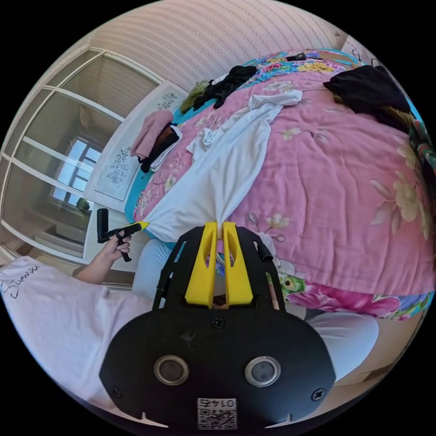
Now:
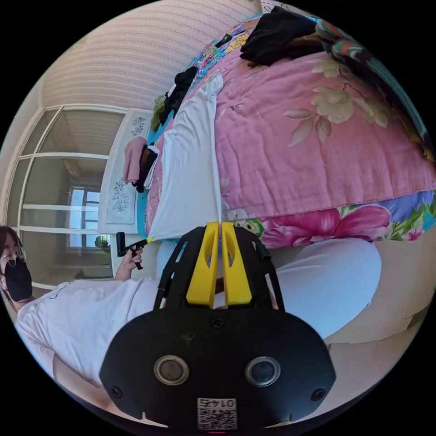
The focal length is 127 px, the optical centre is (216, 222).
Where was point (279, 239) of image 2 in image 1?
[310, 302]
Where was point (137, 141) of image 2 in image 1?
[164, 115]
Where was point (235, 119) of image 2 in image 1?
[314, 150]
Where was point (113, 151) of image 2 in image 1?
[131, 116]
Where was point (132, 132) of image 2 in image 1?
[158, 105]
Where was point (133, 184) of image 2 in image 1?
[140, 159]
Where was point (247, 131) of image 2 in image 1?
[328, 175]
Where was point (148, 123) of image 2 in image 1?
[177, 102]
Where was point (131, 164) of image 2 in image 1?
[145, 137]
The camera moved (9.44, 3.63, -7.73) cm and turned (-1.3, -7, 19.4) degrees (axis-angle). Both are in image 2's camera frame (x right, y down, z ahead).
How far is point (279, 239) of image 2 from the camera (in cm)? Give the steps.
Same point in image 1: (310, 302)
Lens distortion: too large to triangulate
Depth by eye: about 20.4 cm
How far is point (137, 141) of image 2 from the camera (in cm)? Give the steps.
Same point in image 1: (164, 115)
Lens distortion: too large to triangulate
Depth by eye: about 58.1 cm
